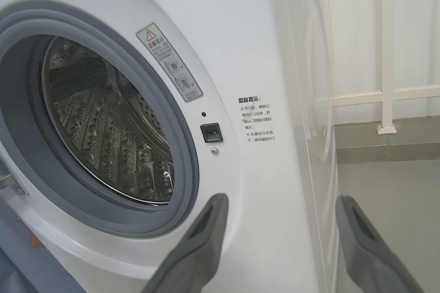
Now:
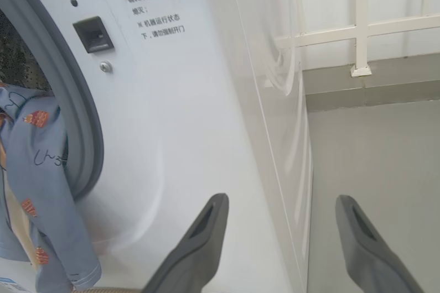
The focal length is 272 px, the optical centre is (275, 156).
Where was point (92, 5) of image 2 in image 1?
[215, 116]
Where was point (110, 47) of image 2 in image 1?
[220, 140]
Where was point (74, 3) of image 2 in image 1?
[204, 114]
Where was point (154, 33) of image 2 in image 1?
[255, 139]
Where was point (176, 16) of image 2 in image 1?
[271, 132]
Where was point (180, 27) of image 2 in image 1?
[272, 137]
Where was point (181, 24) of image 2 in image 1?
[273, 135]
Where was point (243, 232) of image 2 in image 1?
[292, 269]
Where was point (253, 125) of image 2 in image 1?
[307, 193]
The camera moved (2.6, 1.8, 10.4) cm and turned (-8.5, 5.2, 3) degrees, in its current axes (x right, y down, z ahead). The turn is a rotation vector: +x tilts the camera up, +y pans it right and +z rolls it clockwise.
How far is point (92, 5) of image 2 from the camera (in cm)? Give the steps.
Match in image 1: (215, 116)
Lens distortion: too large to triangulate
Depth by eye: about 17.0 cm
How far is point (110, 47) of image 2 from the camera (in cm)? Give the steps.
Match in image 1: (220, 140)
Lens distortion: too large to triangulate
Depth by eye: about 18.5 cm
